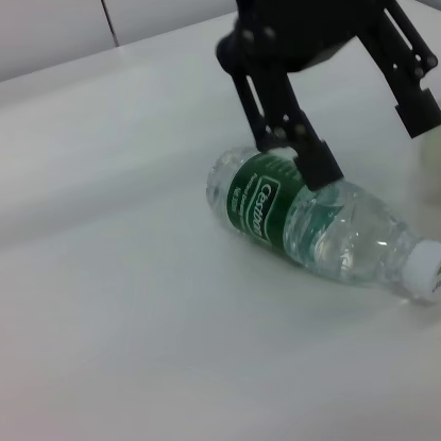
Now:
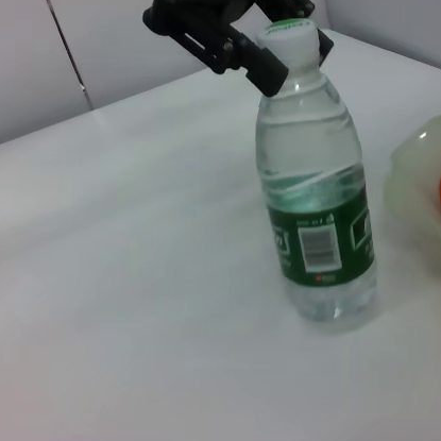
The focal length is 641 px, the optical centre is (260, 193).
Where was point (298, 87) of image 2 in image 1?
moved
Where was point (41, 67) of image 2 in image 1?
[70, 0]
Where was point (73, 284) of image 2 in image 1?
[102, 219]
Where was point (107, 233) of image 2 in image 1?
[135, 171]
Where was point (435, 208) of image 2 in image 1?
out of view
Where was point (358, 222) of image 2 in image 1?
moved
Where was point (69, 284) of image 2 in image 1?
[97, 219]
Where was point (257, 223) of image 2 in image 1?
hidden
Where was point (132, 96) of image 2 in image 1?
[159, 36]
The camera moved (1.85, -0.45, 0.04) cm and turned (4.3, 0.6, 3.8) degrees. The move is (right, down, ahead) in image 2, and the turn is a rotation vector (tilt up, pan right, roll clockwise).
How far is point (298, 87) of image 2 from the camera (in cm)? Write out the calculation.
In image 1: it moved, so can't triangulate
Depth ≈ 34.6 cm
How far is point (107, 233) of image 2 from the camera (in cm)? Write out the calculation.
In image 1: (135, 171)
Lens distortion: small
Without the rotation = (135, 171) rotated by (-4.3, -0.6, -3.8) degrees = (128, 228)
Disparity in x = 128 - 107 = 21 px
Pixels from centre = 128 - 260 = -132 px
Depth = (focal length * move right - pixels from centre * move ahead) / disparity = (641 * 1.85 - (-132) * 0.04) / 21 = (1185.85 - (-5.28)) / 21 = 1191.13 / 21 = 56.7 cm
